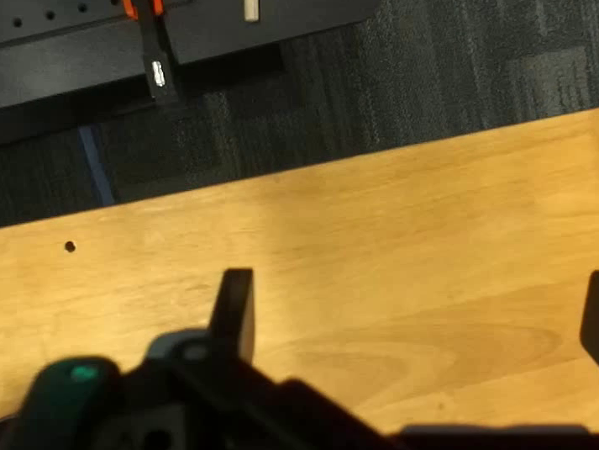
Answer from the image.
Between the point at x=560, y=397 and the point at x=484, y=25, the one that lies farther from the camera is the point at x=484, y=25.
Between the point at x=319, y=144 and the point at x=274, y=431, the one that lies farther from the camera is the point at x=319, y=144.
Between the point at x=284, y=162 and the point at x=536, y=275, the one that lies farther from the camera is the point at x=284, y=162.
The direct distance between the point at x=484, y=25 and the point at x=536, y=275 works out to 87.0 cm.
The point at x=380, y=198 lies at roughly 52.0 cm from the camera.
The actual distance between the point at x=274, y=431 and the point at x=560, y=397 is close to 53.9 cm.
